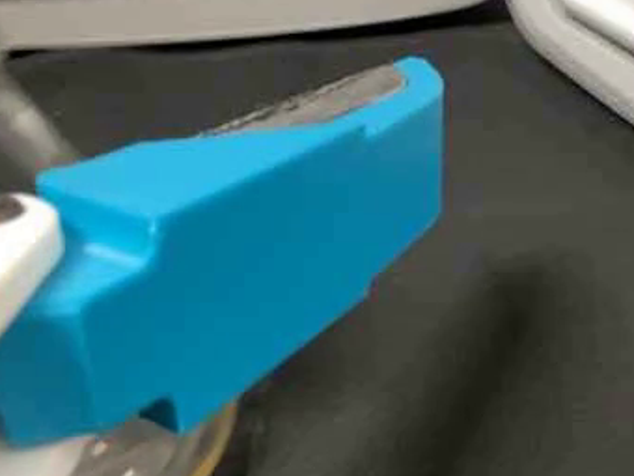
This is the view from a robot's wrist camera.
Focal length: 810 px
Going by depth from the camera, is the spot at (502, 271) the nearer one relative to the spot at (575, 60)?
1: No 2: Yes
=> 2: Yes
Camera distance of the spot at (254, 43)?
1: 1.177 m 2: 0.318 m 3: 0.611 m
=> 2: 0.318 m
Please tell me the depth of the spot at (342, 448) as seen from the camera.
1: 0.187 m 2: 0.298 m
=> 1: 0.187 m
